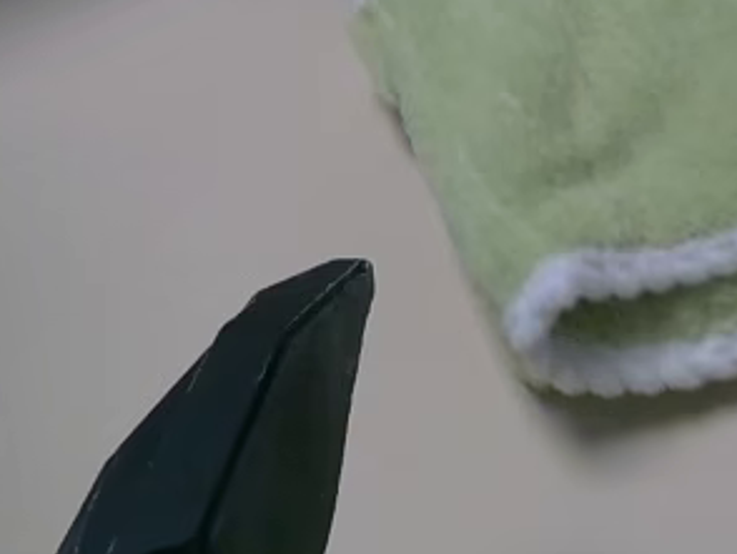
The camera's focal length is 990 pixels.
**Question:** please estimate depth for the spot at pixel 184,472
a: 4 cm
b: 8 cm
**Answer:** b

**Question:** Given the spot at pixel 214,251 and the spot at pixel 339,8, return the one farther from the camera.
a: the spot at pixel 214,251
b: the spot at pixel 339,8
**Answer:** b

**Question:** Given 15 cm, is the spot at pixel 236,279 nearer the camera than that?
a: Yes
b: No
**Answer:** b

**Question:** From this vantage point, how far off is the spot at pixel 369,101?
a: 15 cm
b: 9 cm
c: 25 cm
d: 5 cm
**Answer:** c

**Question:** What is the depth value of the spot at pixel 149,124?
a: 26 cm
b: 12 cm
**Answer:** a

